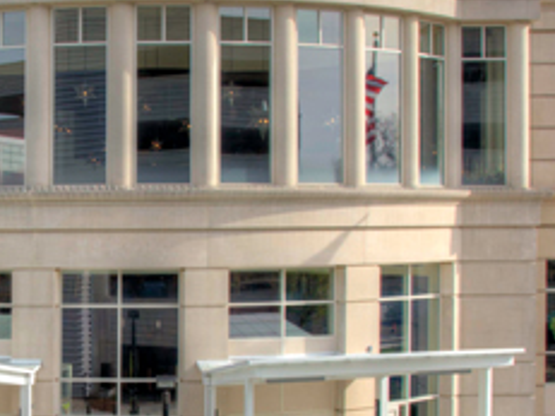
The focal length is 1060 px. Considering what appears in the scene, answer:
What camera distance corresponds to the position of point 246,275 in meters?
23.0

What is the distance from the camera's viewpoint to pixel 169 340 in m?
22.3

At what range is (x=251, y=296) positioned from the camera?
75.3 feet

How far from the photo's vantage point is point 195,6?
2303cm

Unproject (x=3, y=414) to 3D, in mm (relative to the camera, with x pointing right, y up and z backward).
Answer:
(-5874, -4487, -22186)

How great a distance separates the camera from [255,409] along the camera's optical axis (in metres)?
23.0

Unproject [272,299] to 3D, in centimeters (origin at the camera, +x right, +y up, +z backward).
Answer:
(-13, -196, -2317)

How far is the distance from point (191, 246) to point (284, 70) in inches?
172

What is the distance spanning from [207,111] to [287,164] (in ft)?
6.73

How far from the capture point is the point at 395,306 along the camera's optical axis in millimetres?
25104

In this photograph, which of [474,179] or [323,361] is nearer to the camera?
[323,361]

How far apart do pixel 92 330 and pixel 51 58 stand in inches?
233

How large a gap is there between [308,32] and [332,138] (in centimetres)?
235

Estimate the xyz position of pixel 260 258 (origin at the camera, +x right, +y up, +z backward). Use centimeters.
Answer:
(-38, -107, -2274)

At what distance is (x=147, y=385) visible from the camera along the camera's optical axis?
22.2 meters

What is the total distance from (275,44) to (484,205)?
21.4ft

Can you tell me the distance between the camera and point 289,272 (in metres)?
23.5

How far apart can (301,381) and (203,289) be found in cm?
280

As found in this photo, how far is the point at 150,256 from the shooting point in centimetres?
2210

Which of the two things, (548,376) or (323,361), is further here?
(548,376)
